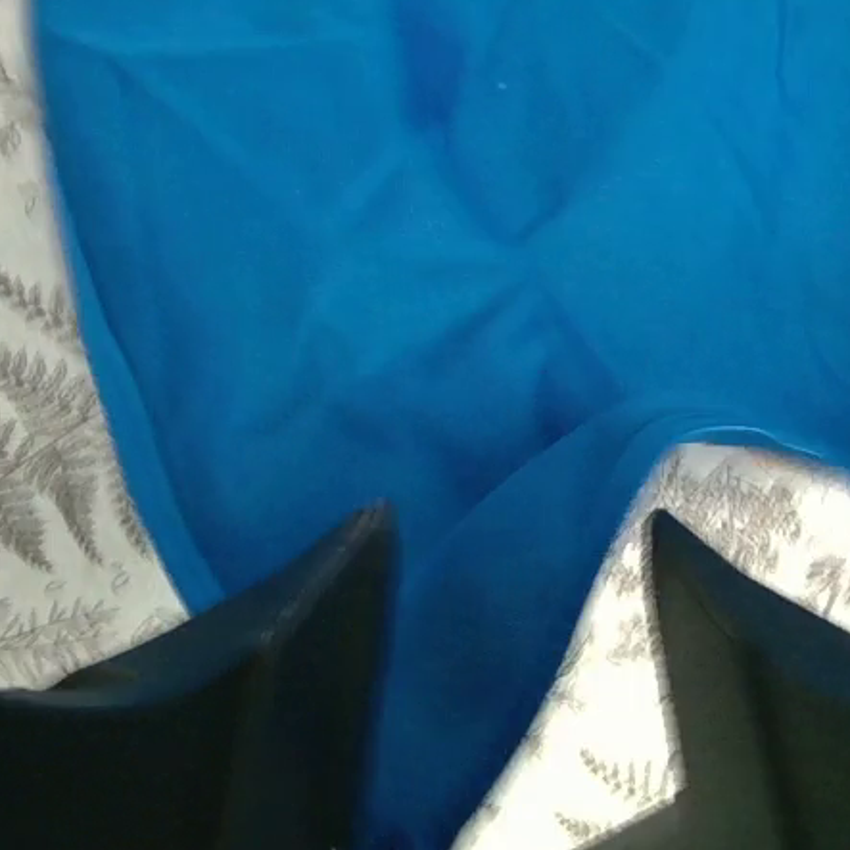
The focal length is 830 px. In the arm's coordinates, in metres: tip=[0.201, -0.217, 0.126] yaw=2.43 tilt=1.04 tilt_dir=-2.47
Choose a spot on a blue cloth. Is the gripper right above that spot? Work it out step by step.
Blue cloth: at (530, 212)
Going straight down, the gripper lands at: (406, 522)
Offset right in the picture ≈ 0.040 m
Offset up in the picture ≈ 0.104 m
Picture right, in the arm's axes = (cos(yaw), sin(yaw)) = (cos(2.43), sin(2.43)) = (-0.757, 0.653)
Picture up, in the arm's axes = (-sin(yaw), cos(yaw)) = (-0.653, -0.757)
Move = offset right × picture right + offset up × picture up = 0.040 × (-0.757, 0.653) + 0.104 × (-0.653, -0.757) = (-0.098, -0.053) m
Target = tip + move = (0.201, -0.217) + (-0.098, -0.053) = (0.103, -0.270) m
Length of the move = √((-0.098)² + (-0.053)²) = 0.111 m
Lined up (within 0.02 m)? 0.111 ≥ 0.02, so no
